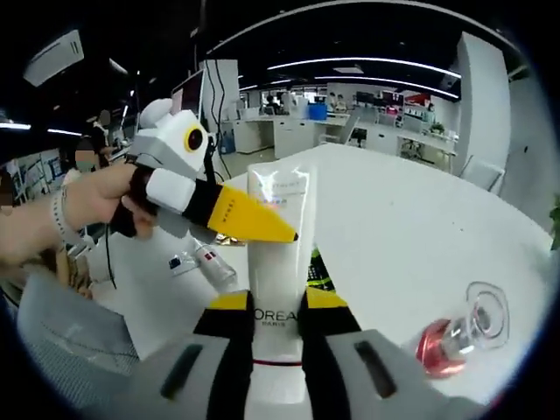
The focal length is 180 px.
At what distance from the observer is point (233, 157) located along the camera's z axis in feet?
11.76

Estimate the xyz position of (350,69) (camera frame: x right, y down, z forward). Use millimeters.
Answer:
(2114, -4091, 3943)

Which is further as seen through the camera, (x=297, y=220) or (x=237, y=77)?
(x=237, y=77)

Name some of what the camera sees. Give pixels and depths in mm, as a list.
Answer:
- dark green packet [317,271]: 265 mm
- white bench [420,227]: 324 mm
- small white bottle [210,262]: 257 mm

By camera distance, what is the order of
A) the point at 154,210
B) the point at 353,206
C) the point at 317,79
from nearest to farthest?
the point at 154,210, the point at 353,206, the point at 317,79

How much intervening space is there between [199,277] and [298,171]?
243mm

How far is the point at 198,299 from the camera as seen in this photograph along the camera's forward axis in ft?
0.75

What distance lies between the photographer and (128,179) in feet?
0.37

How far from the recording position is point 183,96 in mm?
488

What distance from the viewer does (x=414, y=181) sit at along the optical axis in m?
0.54

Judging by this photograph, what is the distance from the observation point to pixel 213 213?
96 millimetres

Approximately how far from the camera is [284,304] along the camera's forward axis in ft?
0.31

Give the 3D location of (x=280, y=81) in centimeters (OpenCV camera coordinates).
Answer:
(6.9, -413.8, 496.1)

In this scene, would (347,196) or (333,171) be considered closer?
(347,196)

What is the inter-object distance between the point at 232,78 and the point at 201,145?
487.1 centimetres

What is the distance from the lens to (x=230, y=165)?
312.0 centimetres

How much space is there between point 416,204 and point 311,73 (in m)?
6.06

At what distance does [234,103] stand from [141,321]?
4391mm
